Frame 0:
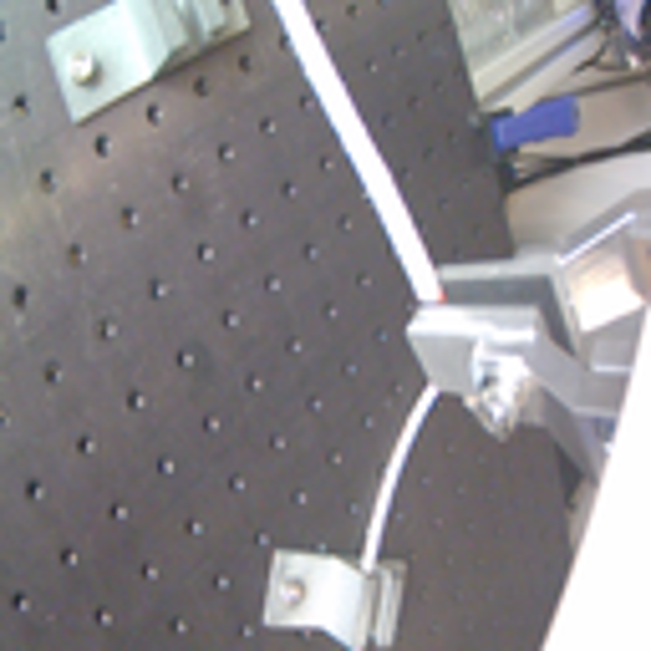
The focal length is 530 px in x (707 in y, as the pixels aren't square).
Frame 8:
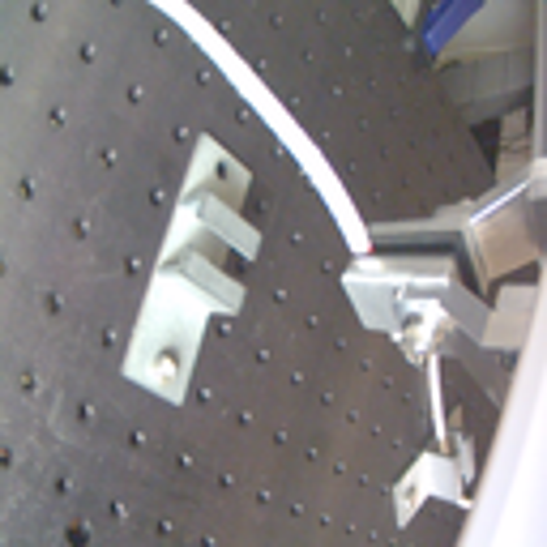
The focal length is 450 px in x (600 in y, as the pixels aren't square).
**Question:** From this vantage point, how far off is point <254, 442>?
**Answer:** Approximately 0.22 m

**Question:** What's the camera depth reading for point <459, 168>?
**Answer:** Approximately 0.35 m

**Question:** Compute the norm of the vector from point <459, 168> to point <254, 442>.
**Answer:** Approximately 0.24 m

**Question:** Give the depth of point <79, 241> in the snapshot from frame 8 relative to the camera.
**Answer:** Approximately 0.17 m

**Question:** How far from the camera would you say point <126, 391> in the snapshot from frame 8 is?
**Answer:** Approximately 0.18 m

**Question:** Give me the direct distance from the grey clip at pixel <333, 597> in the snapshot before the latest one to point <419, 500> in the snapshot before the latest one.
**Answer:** Approximately 0.08 m

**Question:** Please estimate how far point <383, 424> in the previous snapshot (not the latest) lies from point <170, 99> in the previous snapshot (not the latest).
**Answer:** Approximately 0.17 m

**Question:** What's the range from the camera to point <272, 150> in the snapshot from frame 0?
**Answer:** Approximately 0.25 m

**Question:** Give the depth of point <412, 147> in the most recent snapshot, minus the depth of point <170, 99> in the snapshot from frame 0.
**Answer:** 0.09 m

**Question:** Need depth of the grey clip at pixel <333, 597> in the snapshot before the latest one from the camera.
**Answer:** Approximately 0.26 m

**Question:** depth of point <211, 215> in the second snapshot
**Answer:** Approximately 0.18 m

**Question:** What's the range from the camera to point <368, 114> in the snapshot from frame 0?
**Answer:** Approximately 0.28 m

